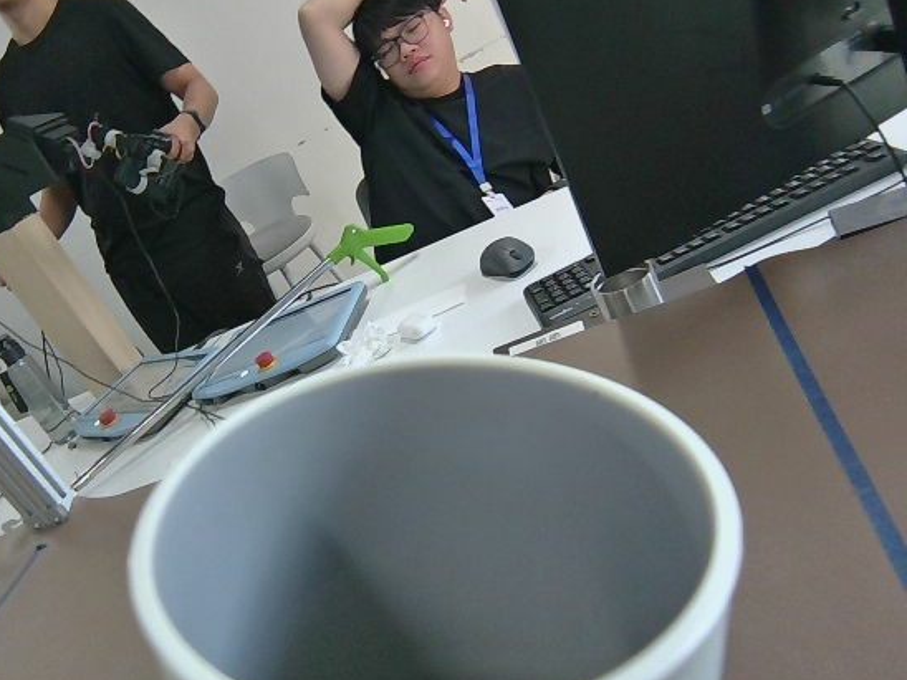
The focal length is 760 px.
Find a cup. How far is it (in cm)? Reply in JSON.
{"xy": [446, 536], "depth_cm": 15.2}
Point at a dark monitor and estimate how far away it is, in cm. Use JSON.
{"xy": [669, 47], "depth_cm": 60.9}
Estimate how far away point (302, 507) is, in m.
0.140
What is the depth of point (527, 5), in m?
0.579
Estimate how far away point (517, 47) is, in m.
0.592
